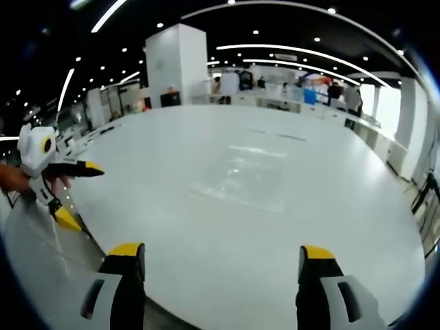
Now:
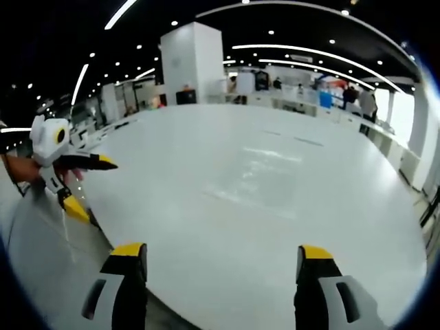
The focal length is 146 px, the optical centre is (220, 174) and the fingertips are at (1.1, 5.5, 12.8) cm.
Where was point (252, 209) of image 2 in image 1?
[240, 206]
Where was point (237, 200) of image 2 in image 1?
[224, 197]
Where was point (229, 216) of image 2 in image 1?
[217, 214]
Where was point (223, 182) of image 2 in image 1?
[208, 180]
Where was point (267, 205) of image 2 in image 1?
[254, 202]
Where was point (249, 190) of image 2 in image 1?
[235, 187]
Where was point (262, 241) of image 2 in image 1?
[252, 238]
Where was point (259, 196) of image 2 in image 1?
[246, 192]
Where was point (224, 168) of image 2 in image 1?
[209, 167]
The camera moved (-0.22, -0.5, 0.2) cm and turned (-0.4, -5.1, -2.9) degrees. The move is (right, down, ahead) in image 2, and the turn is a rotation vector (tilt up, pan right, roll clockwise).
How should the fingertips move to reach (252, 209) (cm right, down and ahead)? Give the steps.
Same point in image 1: (240, 206)
Lens distortion: small
Without the rotation = (240, 206) rotated by (0.4, 5.1, 2.9) degrees = (252, 207)
Parallax in y = 207 - 209 = -2 px, too small to triangulate
Depth: about 23.1 cm
Right of the camera: about 5.3 cm
Down from the camera: about 5.8 cm
From the fingertips = (right, down, depth) - fingertips = (5.3, 5.8, 23.1) - (1.1, 5.5, 12.8) = (4.2, 0.3, 10.3) cm
Is that point where the fingertips would close? no
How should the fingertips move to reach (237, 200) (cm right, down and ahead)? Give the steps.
Same point in image 1: (224, 197)
Lens distortion: small
Without the rotation = (224, 197) rotated by (0.4, 5.1, 2.9) degrees = (236, 197)
Parallax in y = 197 - 200 = -3 px, too small to triangulate
Depth: about 25.1 cm
Right of the camera = (x - centre x) * depth / focal length = (237 - 220) * 25.1 / 146 = 2.9 cm
Down from the camera = (y - centre y) * depth / focal length = (200 - 174) * 25.1 / 146 = 4.5 cm
From the fingertips = (right, down, depth) - fingertips = (2.9, 4.5, 25.1) - (1.1, 5.5, 12.8) = (1.8, -1.0, 12.3) cm
Is that point where the fingertips would close? no
